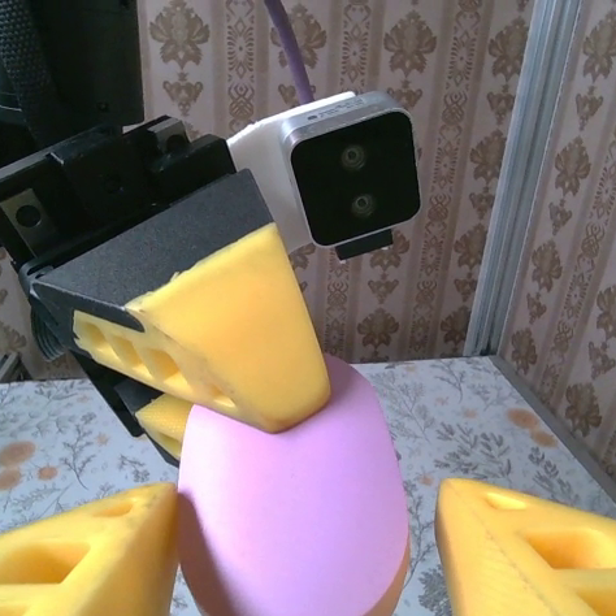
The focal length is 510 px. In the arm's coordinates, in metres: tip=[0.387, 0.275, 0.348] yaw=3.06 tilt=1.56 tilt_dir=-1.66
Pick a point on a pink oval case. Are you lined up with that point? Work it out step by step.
Pink oval case: at (293, 516)
Going straight down, the gripper lands at: (310, 504)
Error right in the image ≈ -0.004 m
Error up in the image ≈ -0.011 m
Image right, in the arm's axes = (cos(yaw), sin(yaw)) = (cos(3.06), sin(3.06)) = (-0.997, 0.082)
Image up, in the arm's axes = (-sin(yaw), cos(yaw)) = (-0.082, -0.997)
Move = error right × image right + error up × image up = -0.004 × (-0.997, 0.082) + (-0.011) × (-0.082, -0.997) = (0.005, 0.011) m
New position = tip + move = (0.387, 0.275) + (0.005, 0.011) = (0.392, 0.286) m
Distance to move = √(0.005² + 0.011²) = 0.012 m
Lined up (within 0.02 m)? 0.012 < 0.02, so yes
